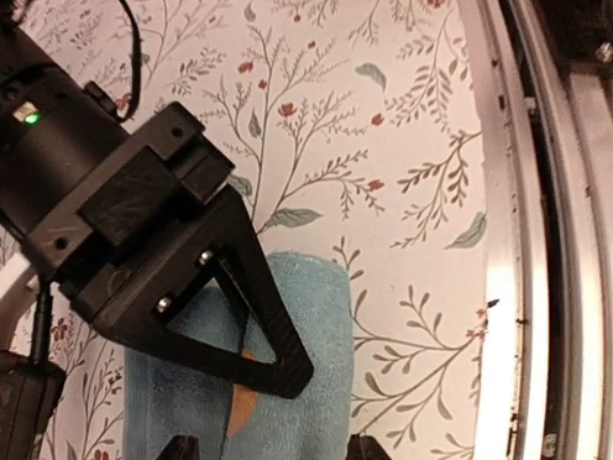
distant one of the surface at column 543, row 419, the surface at column 529, row 21	The surface at column 529, row 21
closer one (the surface at column 12, row 377, the surface at column 309, row 114)	The surface at column 12, row 377
distance from the surface at column 398, row 220 to the surface at column 12, row 377	18.0 centimeters
further back: the surface at column 398, row 220 or the surface at column 291, row 293	The surface at column 398, row 220
